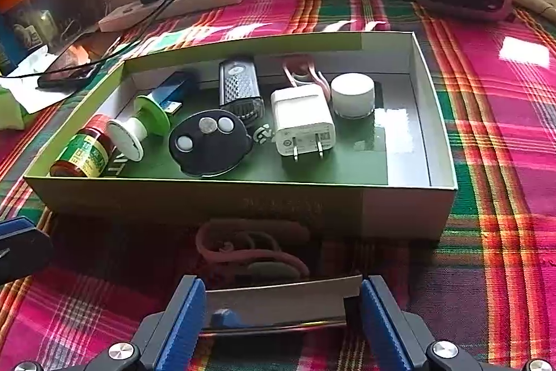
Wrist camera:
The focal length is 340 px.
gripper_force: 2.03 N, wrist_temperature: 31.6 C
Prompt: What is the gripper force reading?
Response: The gripper force reading is 2.03 N.

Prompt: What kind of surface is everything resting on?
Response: A colourful plaid cloth

Prompt: What's nearer the camera in this picture, the green box at pixel (237, 202) or the thing at pixel (208, 144)?
Response: the green box

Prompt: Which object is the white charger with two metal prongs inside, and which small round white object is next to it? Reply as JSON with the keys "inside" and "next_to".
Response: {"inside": "open box", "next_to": "round white container"}

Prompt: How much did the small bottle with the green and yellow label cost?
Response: I can't tell what the bottle cost from a photo.

